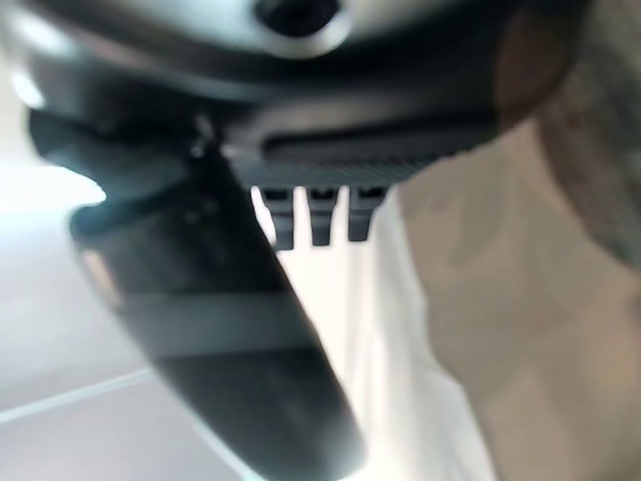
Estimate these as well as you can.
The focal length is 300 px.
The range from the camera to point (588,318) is 15.9 inches.
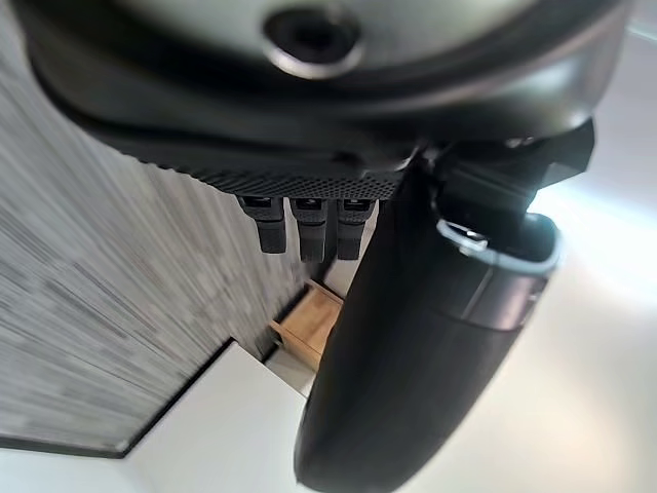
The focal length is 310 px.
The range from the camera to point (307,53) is 2.0 inches.
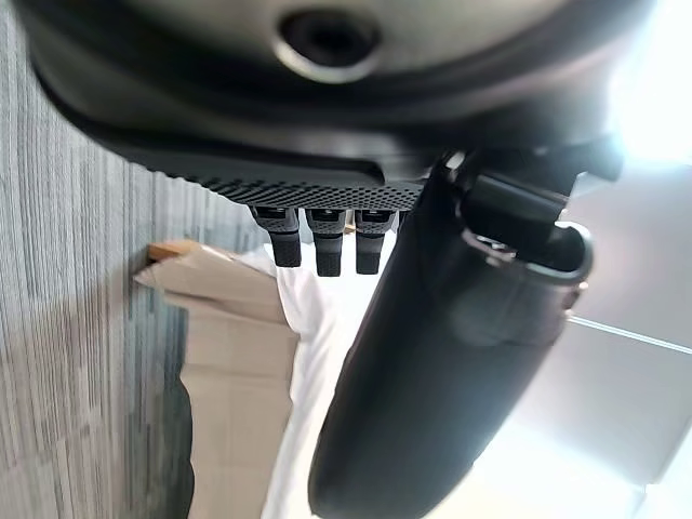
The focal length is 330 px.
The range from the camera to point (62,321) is 30.5 inches.
